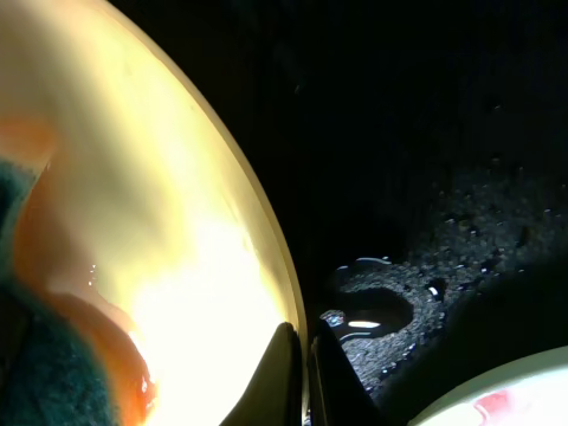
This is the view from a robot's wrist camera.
Estimate the distance between the camera and point (234, 369). I need it in meters.
0.112 meters
Estimate the distance between the camera and point (72, 378). I need it in meters.
0.112 meters
Estimate the distance between the camera and point (101, 218). I need it in meters.
0.109 meters
Estimate the distance between the camera and point (255, 88). I need it in meters.
0.090 meters
Estimate the distance between the camera and point (477, 255). I need it in meters.
0.093 meters
Estimate the distance between the camera and point (75, 213). I need it in meters.
0.110 meters
